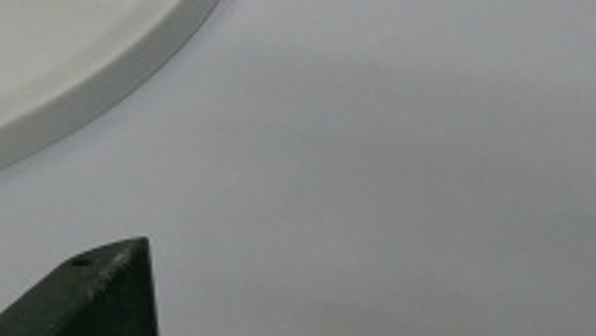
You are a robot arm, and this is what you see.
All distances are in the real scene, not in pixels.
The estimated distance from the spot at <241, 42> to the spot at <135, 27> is 2.6 cm.
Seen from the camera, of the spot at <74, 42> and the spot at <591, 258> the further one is the spot at <74, 42>.
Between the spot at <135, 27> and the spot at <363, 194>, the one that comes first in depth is the spot at <363, 194>.
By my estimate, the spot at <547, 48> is 16.3 cm from the camera.
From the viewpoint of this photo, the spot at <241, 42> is 17.4 cm away.
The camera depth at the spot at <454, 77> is 16.0 cm.
